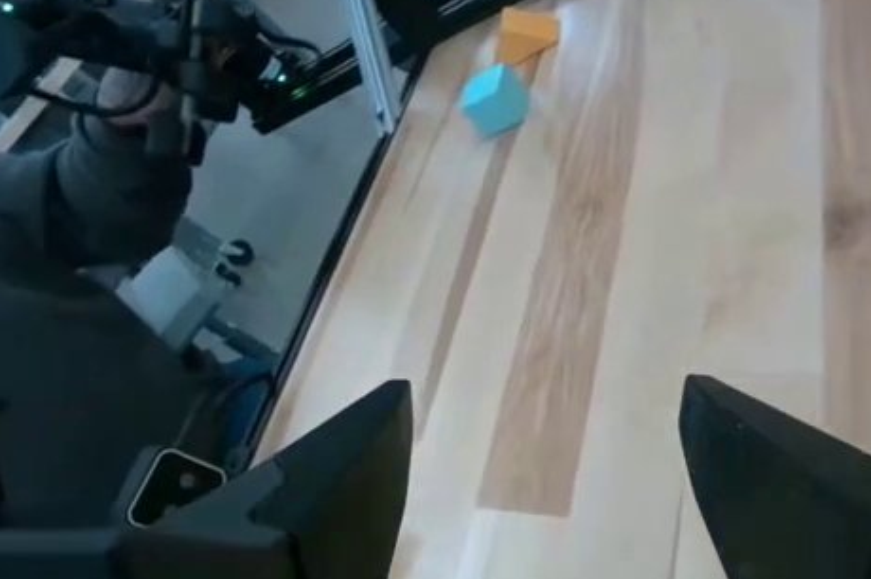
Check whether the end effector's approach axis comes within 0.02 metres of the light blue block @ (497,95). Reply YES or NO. NO
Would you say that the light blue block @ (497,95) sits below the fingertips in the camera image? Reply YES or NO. NO
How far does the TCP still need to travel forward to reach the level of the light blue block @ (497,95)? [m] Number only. 0.314
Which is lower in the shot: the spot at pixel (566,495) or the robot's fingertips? the spot at pixel (566,495)
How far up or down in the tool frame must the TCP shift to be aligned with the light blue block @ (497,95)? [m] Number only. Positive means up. 0.040
